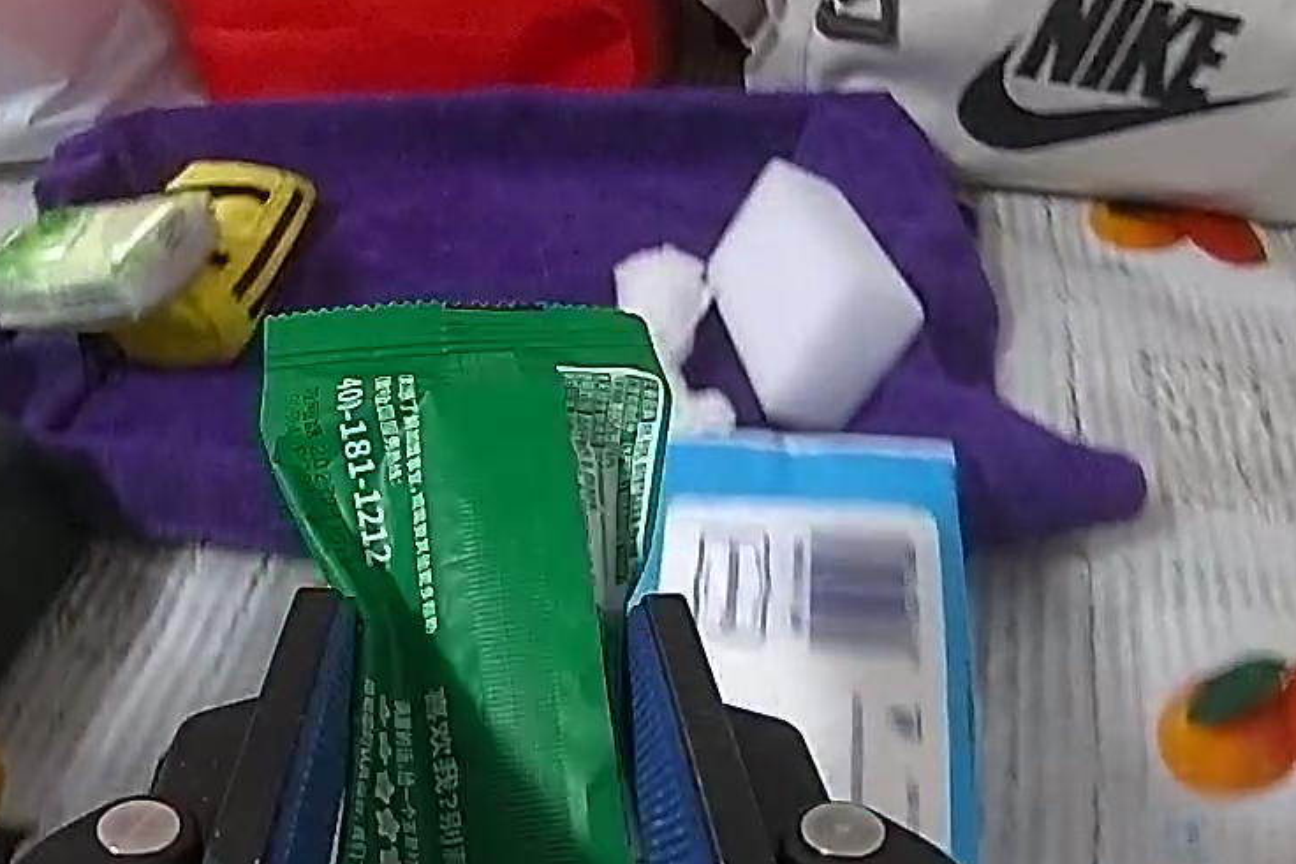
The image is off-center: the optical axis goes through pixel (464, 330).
What are the coordinates, in millimetres, of the green packet in a camera-centered frame with axes x right, y down, z forward? [-3, 14, 125]
What would the coordinates of the white sponge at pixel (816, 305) be in the camera's reference frame (x right, y down, z forward), in millimetres? [92, -12, 298]
